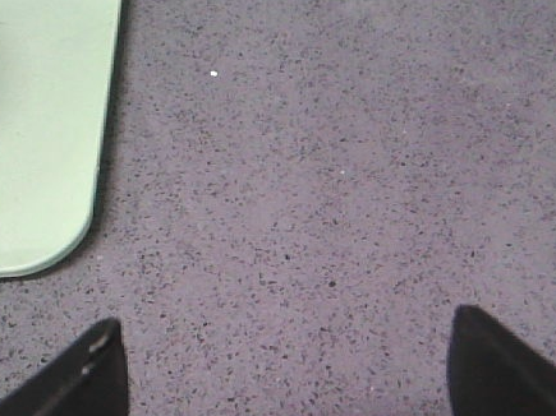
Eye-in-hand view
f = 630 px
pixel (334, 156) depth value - 36 centimeters
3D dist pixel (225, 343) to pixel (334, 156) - 13 centimeters
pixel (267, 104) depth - 38 centimeters
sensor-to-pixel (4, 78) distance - 39 centimeters
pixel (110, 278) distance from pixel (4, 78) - 17 centimeters
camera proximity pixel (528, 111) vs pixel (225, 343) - Pixel (225, 343)
